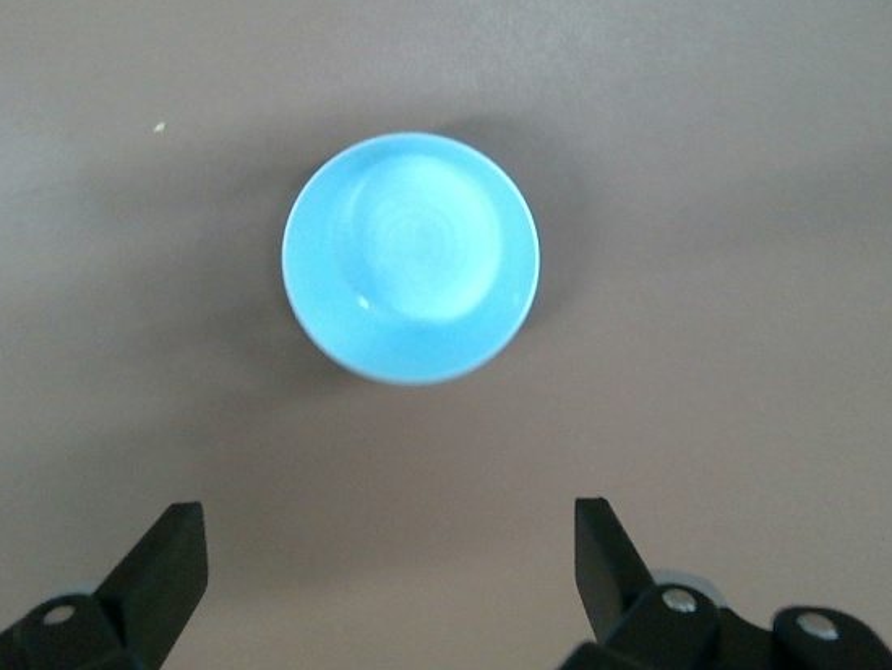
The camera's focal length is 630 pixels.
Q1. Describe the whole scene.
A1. A round, light blue bowl sits on a plain grayish-brown surface, seen from above. Two black gripper fingers reach in from the bottom corners, and soft shadows fall around the bowl.

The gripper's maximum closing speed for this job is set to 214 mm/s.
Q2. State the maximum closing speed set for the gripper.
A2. The gripper's maximum closing speed is set to 214 mm/s.

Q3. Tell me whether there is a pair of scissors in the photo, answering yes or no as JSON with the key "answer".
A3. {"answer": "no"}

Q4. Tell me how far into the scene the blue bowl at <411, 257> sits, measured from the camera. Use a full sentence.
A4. The distance from the camera to the blue bowl at <411, 257> is 339 millimeters.

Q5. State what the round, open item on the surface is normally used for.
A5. It is normally used for holding or serving food.

